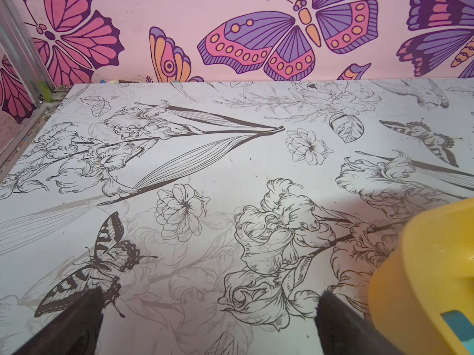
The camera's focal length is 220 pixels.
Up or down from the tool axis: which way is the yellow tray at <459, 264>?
down
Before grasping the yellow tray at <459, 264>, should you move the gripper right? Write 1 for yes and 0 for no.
1
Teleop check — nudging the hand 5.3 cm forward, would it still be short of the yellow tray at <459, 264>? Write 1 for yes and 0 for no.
1
